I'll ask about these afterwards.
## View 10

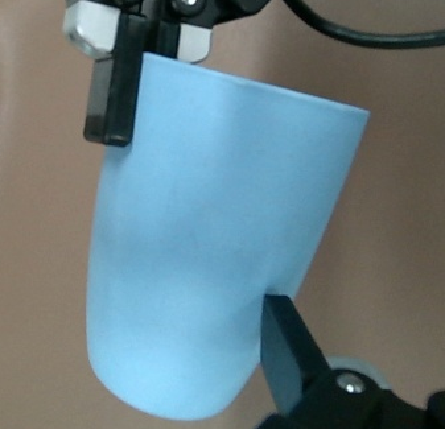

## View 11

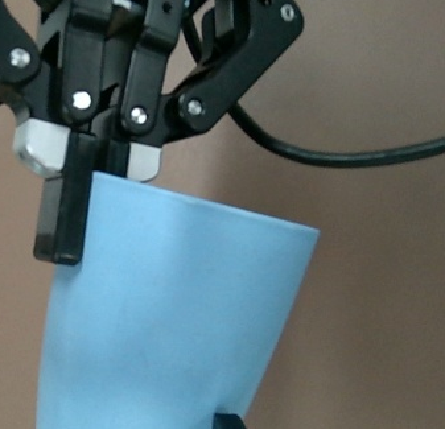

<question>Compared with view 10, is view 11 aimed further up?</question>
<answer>Yes.</answer>
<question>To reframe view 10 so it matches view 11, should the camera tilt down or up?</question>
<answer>Up.</answer>
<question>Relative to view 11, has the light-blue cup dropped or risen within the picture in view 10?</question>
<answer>Risen.</answer>
